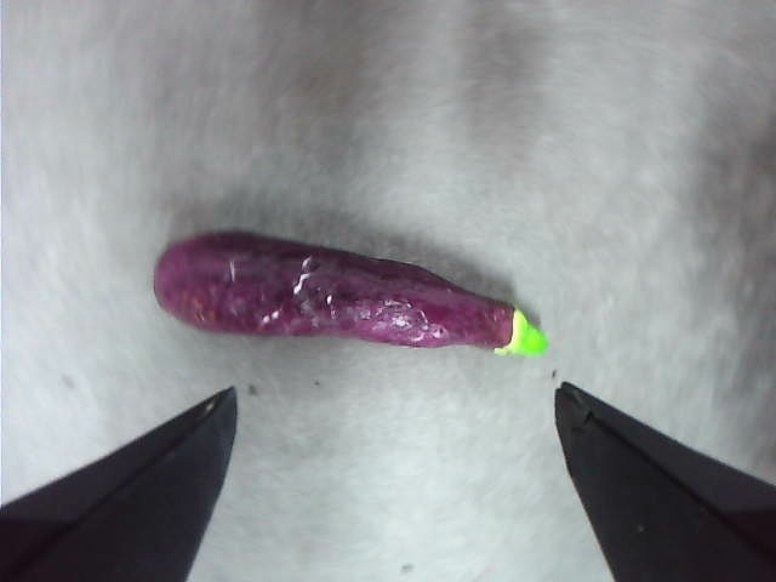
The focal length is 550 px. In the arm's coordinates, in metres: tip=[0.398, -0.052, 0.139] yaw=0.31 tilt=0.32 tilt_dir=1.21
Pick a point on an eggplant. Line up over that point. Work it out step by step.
Eggplant: pixel (235, 281)
Where the gripper would land: (353, 335)
Gap right in the picture ≈ -0.044 m
Gap up in the picture ≈ 0.024 m
Picture right, in the arm's axes = (cos(yaw), sin(yaw)) = (cos(0.31), sin(0.31)) = (0.952, 0.305)
Picture up, in the arm's axes = (-sin(yaw), cos(yaw)) = (-0.305, 0.952)
Move = gap right × picture right + gap up × picture up = -0.044 × (0.952, 0.305) + 0.024 × (-0.305, 0.952) = (-0.049, 0.009) m
New position = tip + move = (0.398, -0.052) + (-0.049, 0.009) = (0.349, -0.043) m
Length of the move = √((-0.049)² + 0.009²) = 0.050 m
Lined up before moving (within 0.02 m)? 0.050 ≥ 0.02, so no
